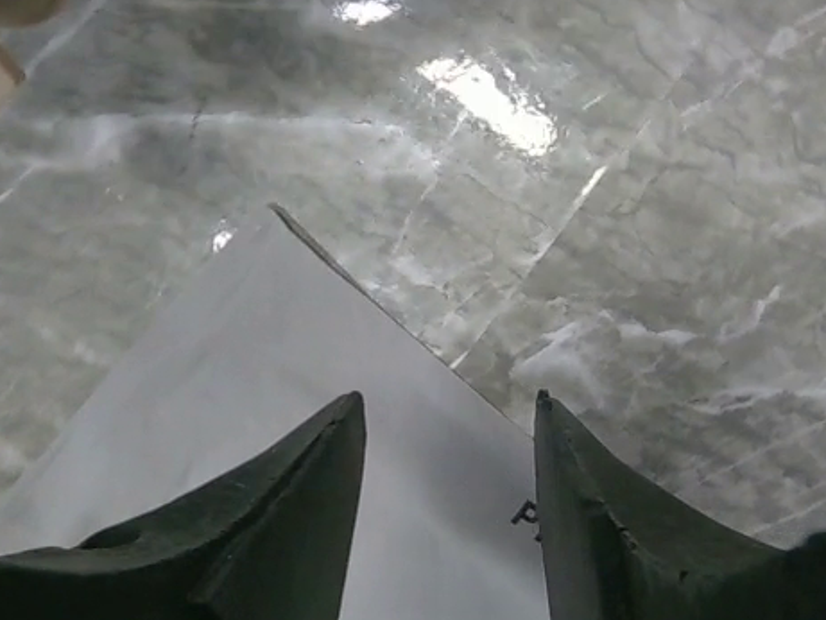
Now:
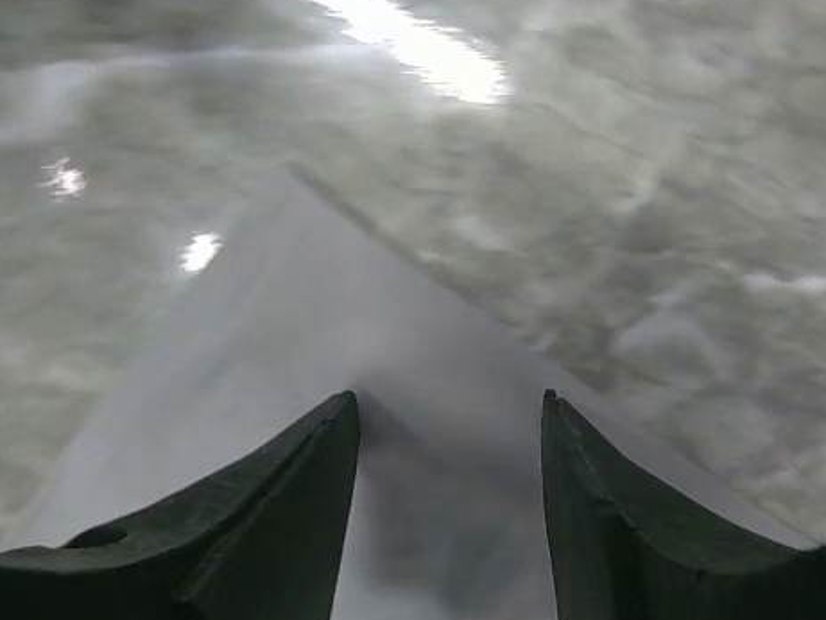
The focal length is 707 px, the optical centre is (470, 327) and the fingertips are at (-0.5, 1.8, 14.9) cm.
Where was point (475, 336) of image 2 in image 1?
[405, 353]
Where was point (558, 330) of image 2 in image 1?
[468, 354]
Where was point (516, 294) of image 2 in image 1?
[437, 322]
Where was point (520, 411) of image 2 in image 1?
[435, 418]
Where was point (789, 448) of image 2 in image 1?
[653, 471]
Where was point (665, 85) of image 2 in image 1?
[564, 168]
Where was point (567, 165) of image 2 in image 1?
[482, 223]
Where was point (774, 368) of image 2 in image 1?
[642, 402]
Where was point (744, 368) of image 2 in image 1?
[618, 399]
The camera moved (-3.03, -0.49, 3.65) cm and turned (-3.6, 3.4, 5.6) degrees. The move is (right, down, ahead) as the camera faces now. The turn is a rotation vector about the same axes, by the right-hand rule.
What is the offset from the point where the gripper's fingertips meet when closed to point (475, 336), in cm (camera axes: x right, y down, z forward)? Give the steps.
Same point in image 1: (405, 353)
Lens distortion: small
Without the rotation = (405, 353) rotated by (3.6, -3.4, -5.6) degrees = (363, 317)
Parallax in x = 363 − 475 = -112 px
Pixels from centre = 363 − 470 = -107 px
Depth = (focal length × move right − pixels from centre × move ahead) ÷ parallax = (707 × (-3.03) − (-107) × 3.65) ÷ (-112) = (-2142.21 − (-390.55)) ÷ (-112) = -1751.66 ÷ (-112) = 15.6 cm
Right of the camera = (x − centre x) × depth ÷ focal length = (475 − 470) × 15.6 ÷ 707 = 0.1 cm
Down from the camera = (y − centre y) × depth ÷ focal length = (336 − 327) × 15.6 ÷ 707 = 0.2 cm
From the fingertips = (right, down, depth) − fingertips = (0.1, 0.2, 15.6) − (-0.5, 1.8, 14.9) = (0.6, -1.6, 0.7) cm
Between the fingers? no
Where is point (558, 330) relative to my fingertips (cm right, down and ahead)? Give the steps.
Same point in image 1: (468, 354)
Lens distortion: small
Without the rotation = (468, 354) rotated by (3.6, -3.4, -5.6) degrees = (427, 312)
Parallax in x = 427 − 558 = -131 px
Pixels from centre = 427 − 470 = -43 px
Depth = (focal length × move right − pixels from centre × move ahead) ÷ parallax = (707 × (-3.03) − (-43) × 3.65) ÷ (-131) = (-2142.21 − (-156.95)) ÷ (-131) = -1985.26 ÷ (-131) = 15.2 cm
Right of the camera = (x − centre x) × depth ÷ focal length = (558 − 470) × 15.2 ÷ 707 = 1.9 cm
Down from the camera = (y − centre y) × depth ÷ focal length = (330 − 327) × 15.2 ÷ 707 = 0.1 cm
From the fingertips = (right, down, depth) − fingertips = (1.9, 0.1, 15.2) − (-0.5, 1.8, 14.9) = (2.4, -1.7, 0.3) cm
Between the fingers? no
